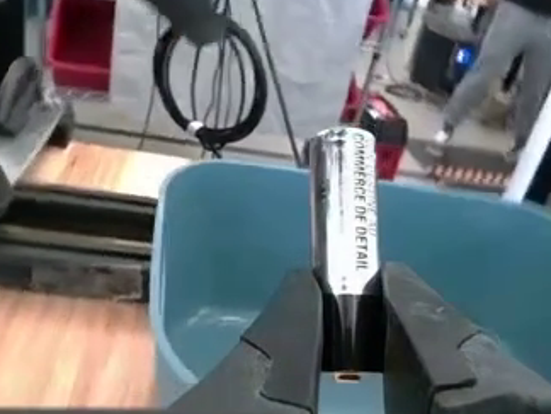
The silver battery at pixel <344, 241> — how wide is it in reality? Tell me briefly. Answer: Roughly 1.3cm.
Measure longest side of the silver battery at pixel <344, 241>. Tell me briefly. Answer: around 4.9cm
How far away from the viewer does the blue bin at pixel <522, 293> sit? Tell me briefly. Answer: I'd say 28.3cm.
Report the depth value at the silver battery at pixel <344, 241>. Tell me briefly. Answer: Around 10.7cm.
